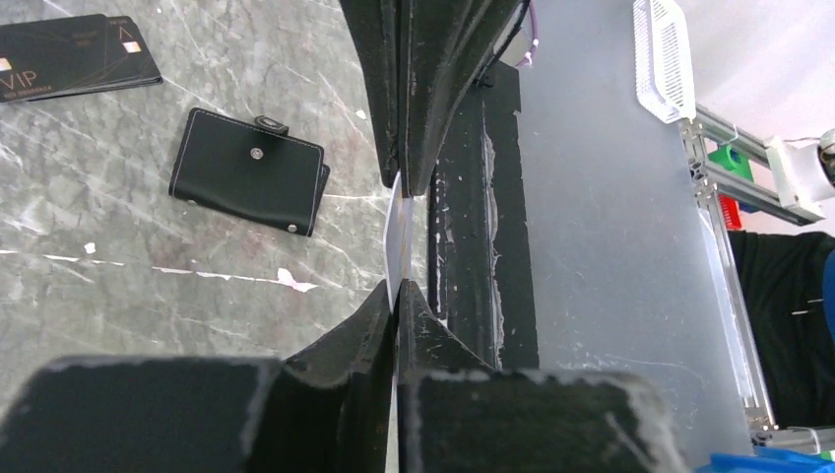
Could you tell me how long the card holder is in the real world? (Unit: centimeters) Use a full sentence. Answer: The estimated length of the card holder is 10.7 centimeters.
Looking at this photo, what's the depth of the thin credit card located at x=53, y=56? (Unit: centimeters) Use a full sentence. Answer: The thin credit card located at x=53, y=56 lies at roughly 29.1 centimeters from the camera.
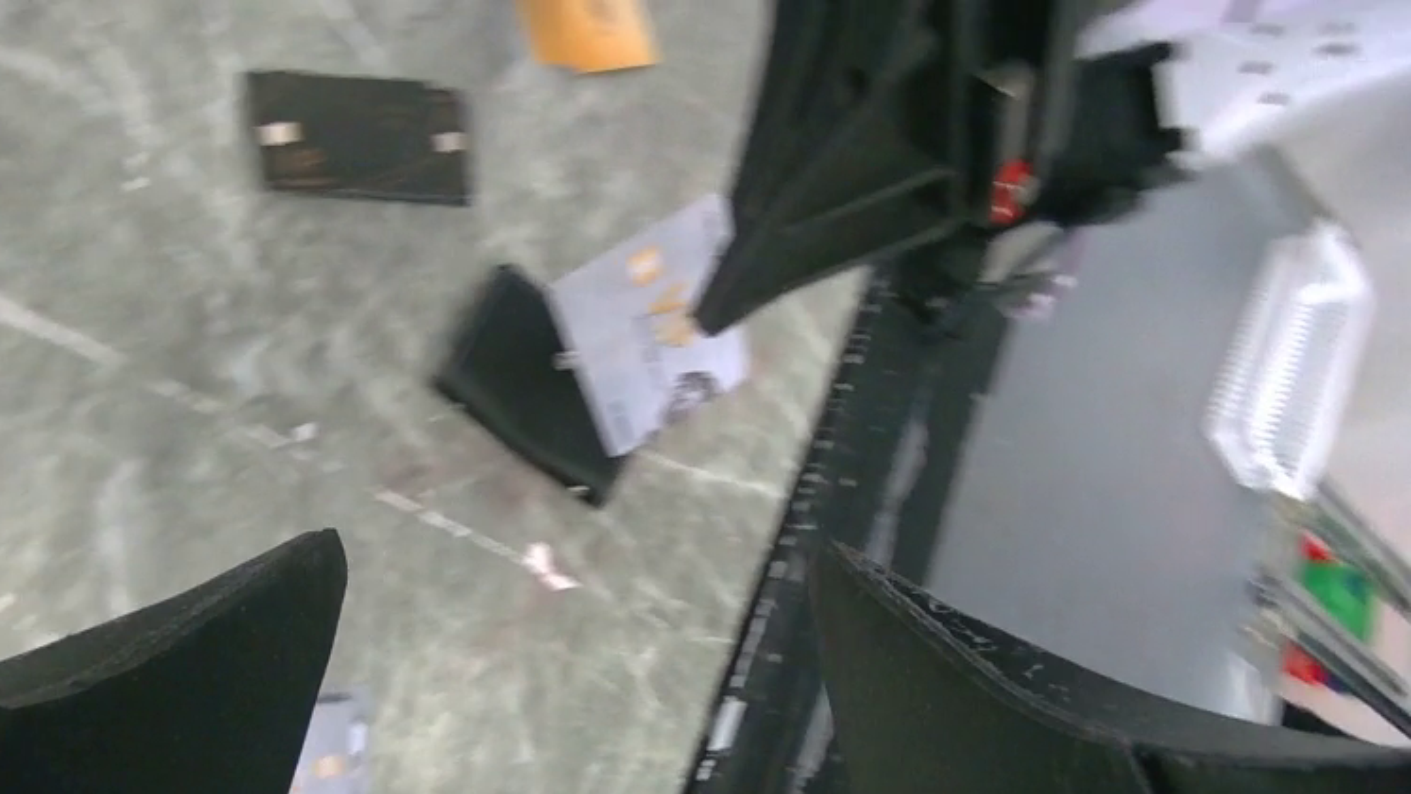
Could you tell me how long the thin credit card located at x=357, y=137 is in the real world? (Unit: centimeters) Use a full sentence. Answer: The estimated length of the thin credit card located at x=357, y=137 is 9.8 centimeters.
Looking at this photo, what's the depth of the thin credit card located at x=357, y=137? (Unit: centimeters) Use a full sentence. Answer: The thin credit card located at x=357, y=137 lies at roughly 37.6 centimeters from the camera.
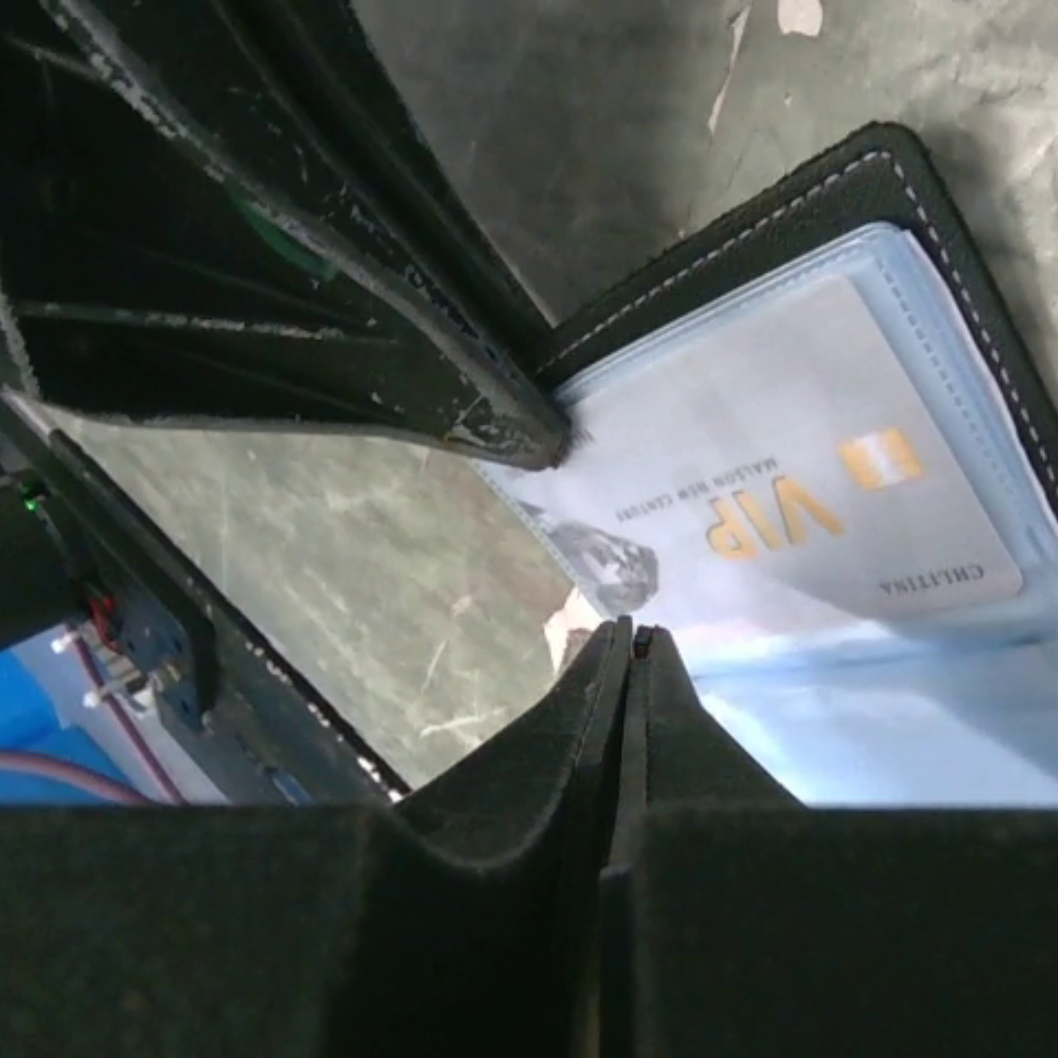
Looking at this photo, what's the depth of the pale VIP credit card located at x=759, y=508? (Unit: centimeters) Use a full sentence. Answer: The pale VIP credit card located at x=759, y=508 lies at roughly 15.4 centimeters from the camera.
